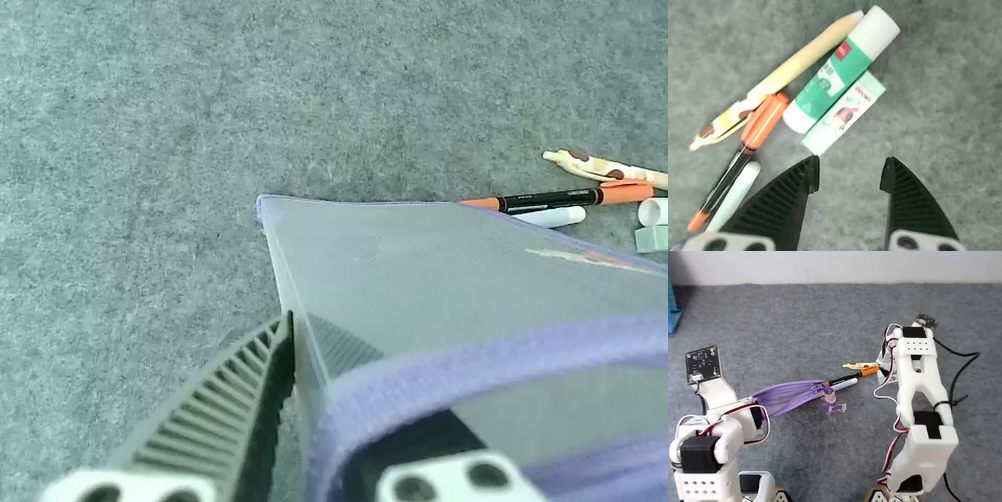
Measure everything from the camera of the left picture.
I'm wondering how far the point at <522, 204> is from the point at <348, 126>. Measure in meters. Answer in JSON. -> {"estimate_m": 0.109}
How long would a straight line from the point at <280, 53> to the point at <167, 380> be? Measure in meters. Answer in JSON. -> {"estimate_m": 0.185}
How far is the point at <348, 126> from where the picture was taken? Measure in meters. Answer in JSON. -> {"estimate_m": 0.269}
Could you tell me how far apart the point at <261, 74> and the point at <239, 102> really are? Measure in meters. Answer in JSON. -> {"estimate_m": 0.021}
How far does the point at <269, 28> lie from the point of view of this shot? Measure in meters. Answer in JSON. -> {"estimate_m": 0.271}
